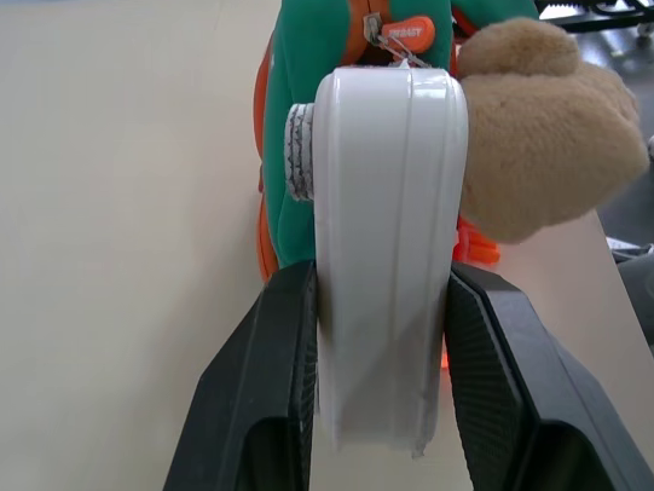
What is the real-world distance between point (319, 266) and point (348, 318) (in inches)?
0.43

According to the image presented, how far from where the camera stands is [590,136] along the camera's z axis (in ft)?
0.435

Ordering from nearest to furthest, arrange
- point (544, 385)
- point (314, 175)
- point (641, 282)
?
point (544, 385)
point (314, 175)
point (641, 282)

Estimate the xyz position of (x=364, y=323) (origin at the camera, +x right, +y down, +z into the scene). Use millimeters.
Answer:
(7, 14, 88)

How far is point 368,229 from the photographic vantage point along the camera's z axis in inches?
3.20

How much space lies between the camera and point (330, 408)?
9.9 centimetres

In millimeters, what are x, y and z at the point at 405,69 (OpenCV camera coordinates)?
(14, -31, 83)

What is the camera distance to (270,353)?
0.216 feet

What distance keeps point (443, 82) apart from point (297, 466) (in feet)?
0.208

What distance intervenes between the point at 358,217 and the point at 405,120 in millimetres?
18

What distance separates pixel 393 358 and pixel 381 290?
0.050 ft

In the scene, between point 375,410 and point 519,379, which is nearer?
point 519,379

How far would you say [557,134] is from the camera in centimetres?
13.4

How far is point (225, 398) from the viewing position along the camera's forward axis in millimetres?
61

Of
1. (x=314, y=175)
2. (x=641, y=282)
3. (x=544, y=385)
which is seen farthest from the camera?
(x=641, y=282)

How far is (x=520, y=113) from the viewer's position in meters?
0.137

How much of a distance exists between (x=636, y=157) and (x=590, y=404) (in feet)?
0.349

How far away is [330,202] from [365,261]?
0.040ft

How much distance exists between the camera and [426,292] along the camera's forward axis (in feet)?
0.278

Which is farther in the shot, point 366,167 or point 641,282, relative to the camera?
point 641,282

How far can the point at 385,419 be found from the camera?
100 mm

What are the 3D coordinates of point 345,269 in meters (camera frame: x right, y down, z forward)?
(0.003, 0.004, 0.084)
